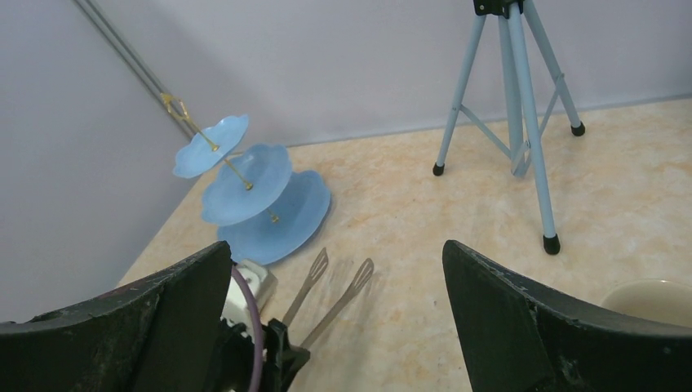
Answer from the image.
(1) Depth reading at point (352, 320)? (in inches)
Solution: about 20.3 inches
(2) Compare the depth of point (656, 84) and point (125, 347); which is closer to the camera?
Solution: point (125, 347)
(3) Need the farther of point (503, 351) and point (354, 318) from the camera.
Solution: point (354, 318)
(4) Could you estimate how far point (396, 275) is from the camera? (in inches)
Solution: about 21.3 inches
